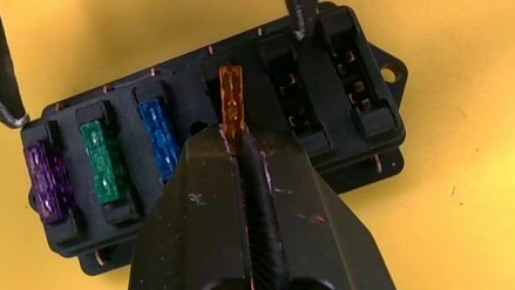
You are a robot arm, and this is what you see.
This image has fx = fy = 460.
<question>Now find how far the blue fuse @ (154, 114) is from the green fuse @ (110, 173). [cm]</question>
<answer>1.8 cm</answer>
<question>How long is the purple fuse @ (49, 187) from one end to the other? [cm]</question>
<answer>2.0 cm</answer>
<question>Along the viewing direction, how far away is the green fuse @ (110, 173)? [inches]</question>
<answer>4.4 in</answer>
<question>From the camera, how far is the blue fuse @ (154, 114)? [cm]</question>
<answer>11.3 cm</answer>
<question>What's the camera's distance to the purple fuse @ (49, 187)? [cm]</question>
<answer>11.4 cm</answer>
